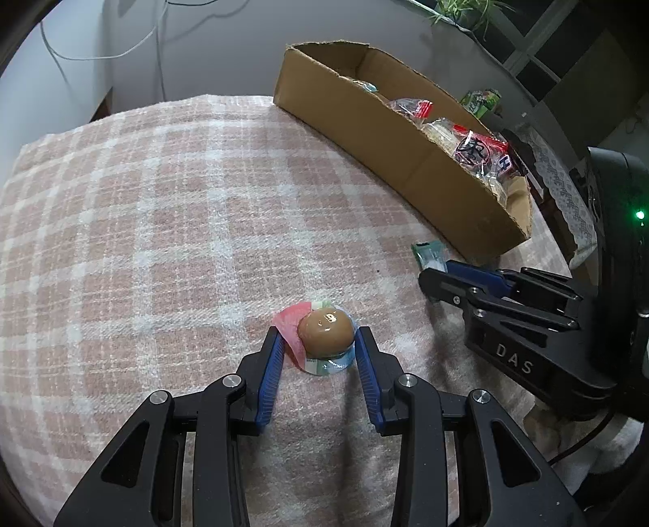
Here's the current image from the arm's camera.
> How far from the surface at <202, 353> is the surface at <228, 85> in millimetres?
distance from the surface at <228, 85> to the surface at <202, 353> is roughly 648 mm
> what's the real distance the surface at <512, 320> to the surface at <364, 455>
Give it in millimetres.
The distance of the surface at <512, 320> from the surface at <364, 455> is about 103 mm.
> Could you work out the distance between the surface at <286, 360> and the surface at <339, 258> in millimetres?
Taking depth into account, the surface at <286, 360> and the surface at <339, 258> are 69 mm apart.
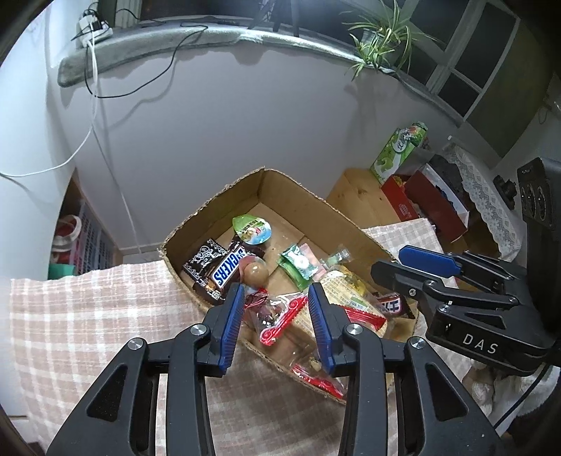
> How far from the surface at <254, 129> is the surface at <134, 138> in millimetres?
distance from the surface at <134, 138> to the surface at <254, 129> is roughly 331 mm
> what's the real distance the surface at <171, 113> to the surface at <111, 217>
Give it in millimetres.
The distance of the surface at <171, 113> from the surface at <111, 217> is about 467 mm.
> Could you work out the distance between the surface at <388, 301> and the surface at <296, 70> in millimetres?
Taking depth into account, the surface at <388, 301> and the surface at <296, 70> are 526 mm apart.
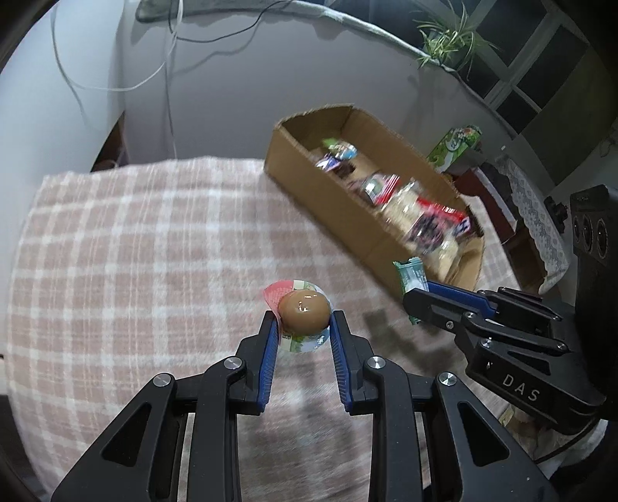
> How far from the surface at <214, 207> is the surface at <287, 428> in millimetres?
distance from the surface at <287, 428> to the surface at <214, 207> is roughly 203 mm
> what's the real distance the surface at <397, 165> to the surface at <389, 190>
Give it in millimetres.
The distance of the surface at <397, 165> from the surface at <389, 190> is about 129 mm.
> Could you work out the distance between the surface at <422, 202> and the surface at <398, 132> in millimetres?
Taking depth into account, the surface at <422, 202> and the surface at <398, 132> are 668 mm apart.
